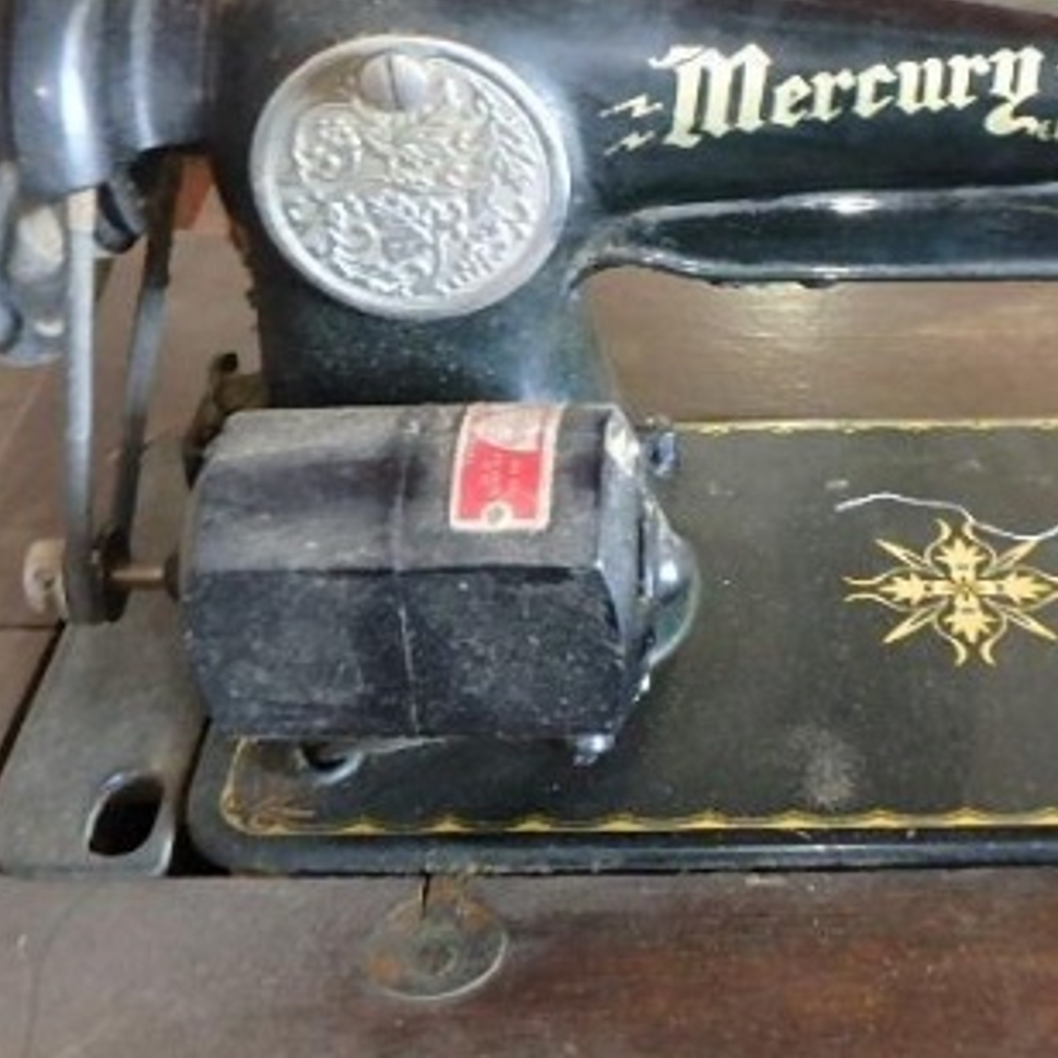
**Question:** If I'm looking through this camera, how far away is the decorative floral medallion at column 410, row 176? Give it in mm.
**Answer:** The decorative floral medallion at column 410, row 176 sits about 765 mm away.

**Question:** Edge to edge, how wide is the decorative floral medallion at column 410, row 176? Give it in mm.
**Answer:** Around 69 mm across.

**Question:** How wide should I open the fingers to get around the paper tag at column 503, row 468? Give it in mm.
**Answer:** I'd say 21 mm.

